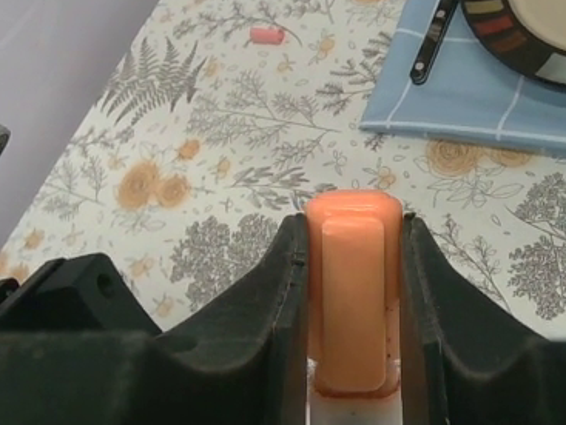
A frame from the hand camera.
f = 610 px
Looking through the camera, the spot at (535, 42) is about 37.8 cm away.
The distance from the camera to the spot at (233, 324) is 8.7 cm.
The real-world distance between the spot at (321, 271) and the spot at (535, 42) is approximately 31.4 cm.
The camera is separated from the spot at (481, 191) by 38.2 cm.
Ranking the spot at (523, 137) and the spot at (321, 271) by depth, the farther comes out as the spot at (523, 137).
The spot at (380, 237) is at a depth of 13.4 cm.
